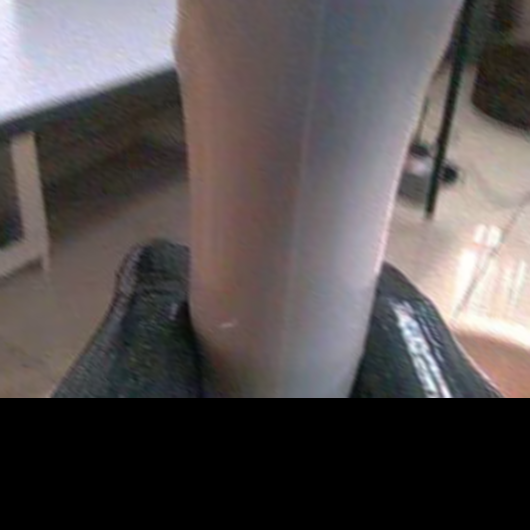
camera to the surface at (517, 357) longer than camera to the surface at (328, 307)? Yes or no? Yes
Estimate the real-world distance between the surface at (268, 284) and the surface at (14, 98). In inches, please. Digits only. 17.1
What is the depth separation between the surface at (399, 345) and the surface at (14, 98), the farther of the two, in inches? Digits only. 14.7
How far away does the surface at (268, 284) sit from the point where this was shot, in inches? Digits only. 2.4
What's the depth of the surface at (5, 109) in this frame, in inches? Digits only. 16.7
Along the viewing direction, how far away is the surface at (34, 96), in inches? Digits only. 17.8
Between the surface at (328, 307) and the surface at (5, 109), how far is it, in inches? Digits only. 16.3
